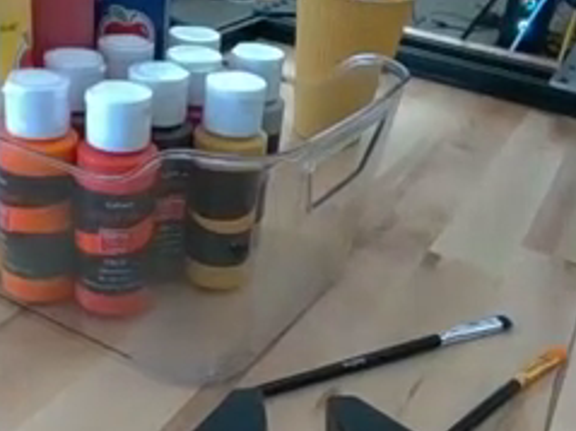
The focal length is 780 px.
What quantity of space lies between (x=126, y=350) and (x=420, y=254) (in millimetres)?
200

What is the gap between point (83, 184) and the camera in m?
0.323

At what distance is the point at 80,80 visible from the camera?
339 mm

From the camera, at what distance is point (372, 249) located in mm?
453

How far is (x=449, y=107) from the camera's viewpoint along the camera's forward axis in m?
0.705

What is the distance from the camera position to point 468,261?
457 mm

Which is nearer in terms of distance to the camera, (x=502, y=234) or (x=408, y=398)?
(x=408, y=398)

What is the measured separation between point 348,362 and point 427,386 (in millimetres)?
36

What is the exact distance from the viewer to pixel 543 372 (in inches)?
14.43

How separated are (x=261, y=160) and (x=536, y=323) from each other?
0.612 feet

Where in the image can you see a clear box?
(304, 116)

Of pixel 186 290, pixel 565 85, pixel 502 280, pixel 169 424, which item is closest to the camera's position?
pixel 169 424

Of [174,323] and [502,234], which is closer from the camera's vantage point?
[174,323]

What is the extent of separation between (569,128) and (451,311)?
350mm

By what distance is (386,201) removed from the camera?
51.6 cm

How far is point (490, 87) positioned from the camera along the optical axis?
75.7cm

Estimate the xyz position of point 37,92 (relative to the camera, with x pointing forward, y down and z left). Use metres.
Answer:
(0.313, -0.049, 0.101)

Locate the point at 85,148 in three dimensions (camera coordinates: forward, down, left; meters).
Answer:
(0.326, -0.028, 0.085)
